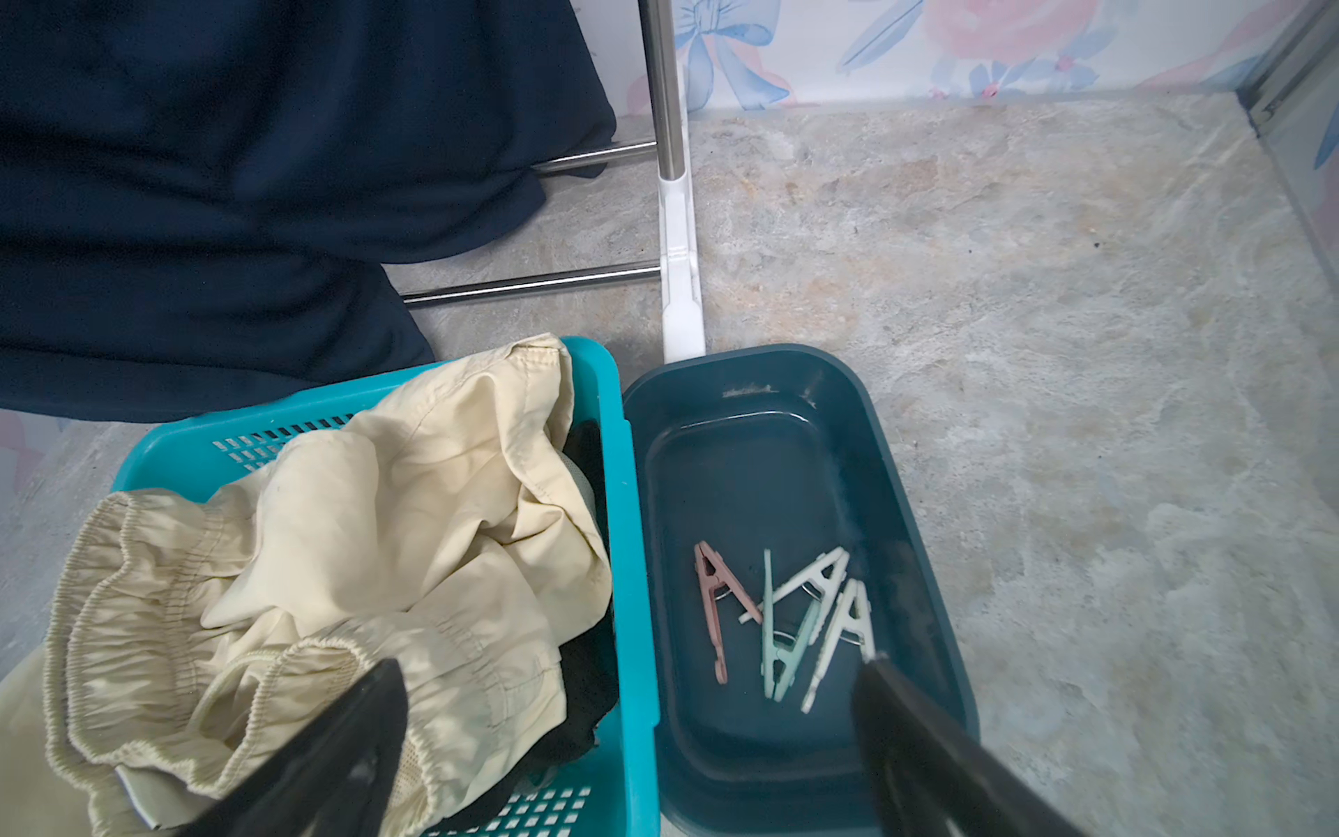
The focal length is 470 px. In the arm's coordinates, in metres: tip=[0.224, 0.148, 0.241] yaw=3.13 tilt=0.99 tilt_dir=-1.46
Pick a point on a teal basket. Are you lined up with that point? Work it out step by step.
Teal basket: pixel (602, 800)
Where the gripper would land if lowered straight down: (711, 699)
Error right in the picture ≈ -0.059 m
Error up in the picture ≈ -0.045 m
Picture right, in the arm's axes = (cos(yaw), sin(yaw)) = (cos(3.13), sin(3.13)) = (-1.000, 0.012)
Picture up, in the arm's axes = (-sin(yaw), cos(yaw)) = (-0.012, -1.000)
Move = error right × picture right + error up × picture up = -0.059 × (-1.000, 0.012) + (-0.045) × (-0.012, -1.000) = (0.060, 0.044) m
New position = tip + move = (0.224, 0.148) + (0.060, 0.044) = (0.284, 0.192) m
Distance to move = √(0.060² + 0.044²) = 0.074 m
Lined up (within 0.02 m)? 0.074 ≥ 0.02, so no
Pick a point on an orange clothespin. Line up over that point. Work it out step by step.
Orange clothespin: pixel (713, 577)
Where the gripper would land if lowered straight down: (711, 699)
Error right in the picture ≈ 0.006 m
Error up in the picture ≈ 0.067 m
Picture right, in the arm's axes = (cos(yaw), sin(yaw)) = (cos(3.13), sin(3.13)) = (-1.000, 0.012)
Picture up, in the arm's axes = (-sin(yaw), cos(yaw)) = (-0.012, -1.000)
Move = error right × picture right + error up × picture up = 0.006 × (-1.000, 0.012) + 0.067 × (-0.012, -1.000) = (-0.007, -0.067) m
New position = tip + move = (0.224, 0.148) + (-0.007, -0.067) = (0.217, 0.081) m
Distance to move = √((-0.007)² + (-0.067)²) = 0.067 m
Lined up before moving (within 0.02 m)? 0.067 ≥ 0.02, so no
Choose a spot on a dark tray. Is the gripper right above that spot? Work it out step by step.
Dark tray: pixel (764, 460)
Where the gripper would land if lowered straight down: (711, 699)
Error right in the picture ≈ 0.049 m
Error up in the picture ≈ 0.146 m
Picture right, in the arm's axes = (cos(yaw), sin(yaw)) = (cos(3.13), sin(3.13)) = (-1.000, 0.012)
Picture up, in the arm's axes = (-sin(yaw), cos(yaw)) = (-0.012, -1.000)
Move = error right × picture right + error up × picture up = 0.049 × (-1.000, 0.012) + 0.146 × (-0.012, -1.000) = (-0.051, -0.145) m
New position = tip + move = (0.224, 0.148) + (-0.051, -0.145) = (0.173, 0.003) m
Distance to move = √((-0.051)² + (-0.145)²) = 0.154 m
Lined up (within 0.02 m)? 0.154 ≥ 0.02, so no
